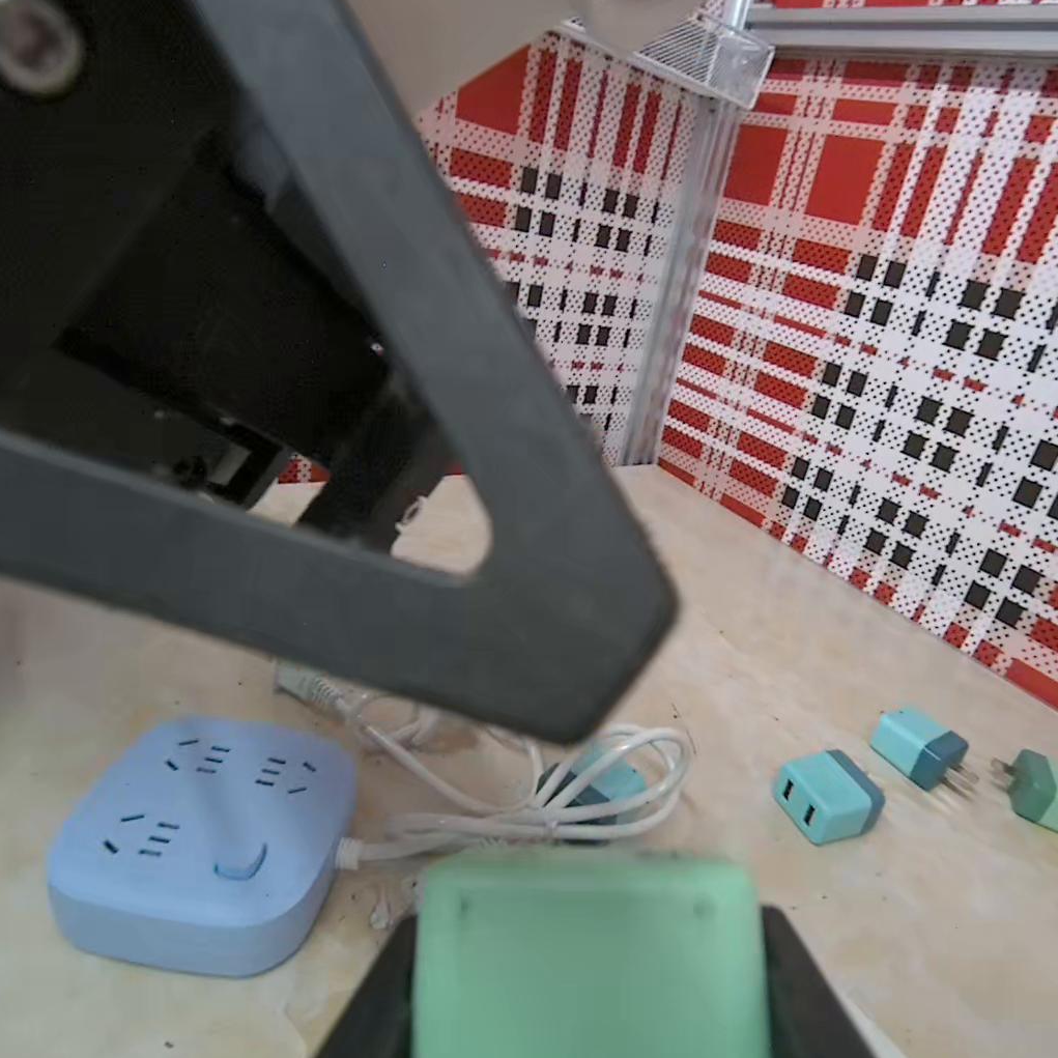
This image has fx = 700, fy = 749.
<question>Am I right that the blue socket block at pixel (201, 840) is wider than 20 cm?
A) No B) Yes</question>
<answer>A)</answer>
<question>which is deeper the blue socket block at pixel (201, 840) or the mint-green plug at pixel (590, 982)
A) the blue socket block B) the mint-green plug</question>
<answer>A)</answer>
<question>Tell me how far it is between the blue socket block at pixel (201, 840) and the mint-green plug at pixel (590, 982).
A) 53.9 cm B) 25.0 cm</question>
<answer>B)</answer>
